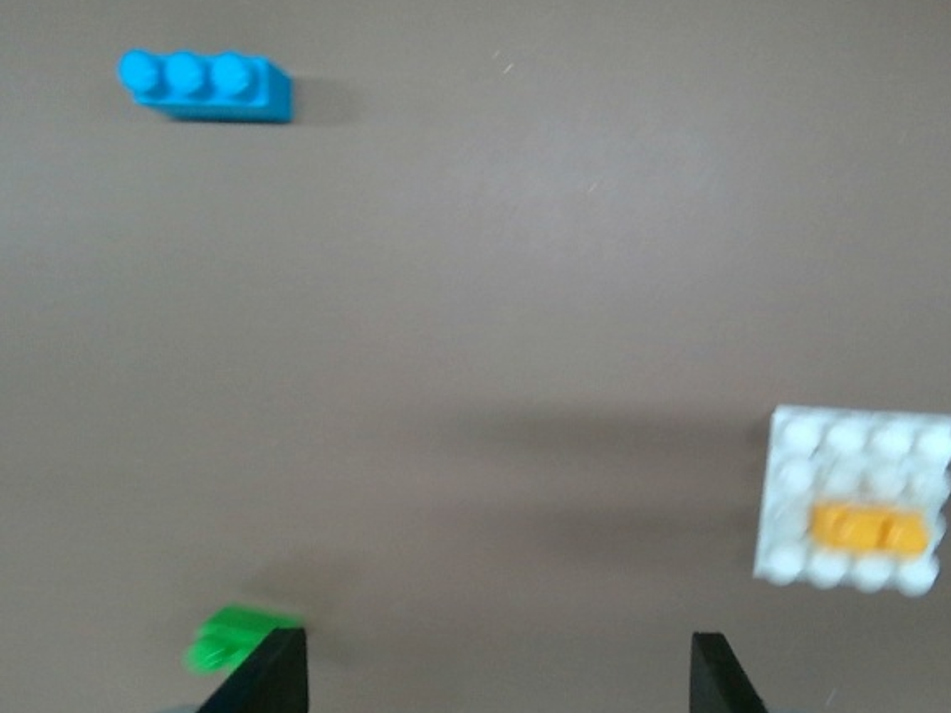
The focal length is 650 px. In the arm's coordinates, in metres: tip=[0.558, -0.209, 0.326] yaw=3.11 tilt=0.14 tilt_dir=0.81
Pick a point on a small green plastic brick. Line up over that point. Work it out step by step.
Small green plastic brick: at (237, 638)
Where the gripper would land: (571, 395)
Error right in the picture ≈ -0.260 m
Error up in the picture ≈ -0.182 m
Picture right, in the arm's axes = (cos(yaw), sin(yaw)) = (cos(3.11), sin(3.11)) = (-1.000, 0.032)
Picture up, in the arm's axes = (-sin(yaw), cos(yaw)) = (-0.032, -1.000)
Move = error right × picture right + error up × picture up = -0.260 × (-1.000, 0.032) + (-0.182) × (-0.032, -1.000) = (0.266, 0.174) m
Goal = tip + move = (0.558, -0.209) + (0.266, 0.174) = (0.824, -0.035) m
Length of the move = √(0.266² + 0.174²) = 0.318 m
Lined up already (within 0.02 m)? 0.318 ≥ 0.02, so no
